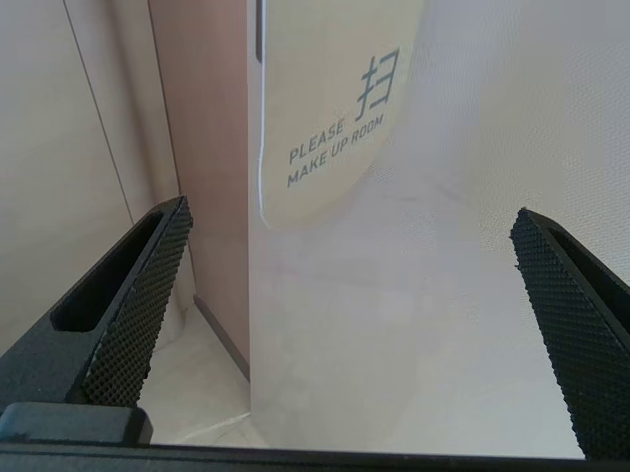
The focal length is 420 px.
- Report the depth value at the surface at (312, 94). [centimetres] Just the number.
= 14.7
- How far does the surface at (164, 57) lie from the point of view of this shot? [centimetres] Just the number.
= 63.3
- Between the sign near (331, 112) and the surface at (444, 109), how much farther out is the latter? [centimetres] Just the number.
= 4.5
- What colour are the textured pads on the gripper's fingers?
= The pads are black.
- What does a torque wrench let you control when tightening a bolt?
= It lets you control how much turning force is applied to the bolt.
- Estimate the depth separation of the surface at (479, 343) relative to the surface at (613, 73). [centimetres] Just the number.
= 12.1
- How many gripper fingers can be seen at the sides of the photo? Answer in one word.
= Two
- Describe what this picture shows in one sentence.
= A gripper with two dark, textured fingers is in front of a pale surface where a rounded sign reads "PLEASE MAKE UP ROOM".
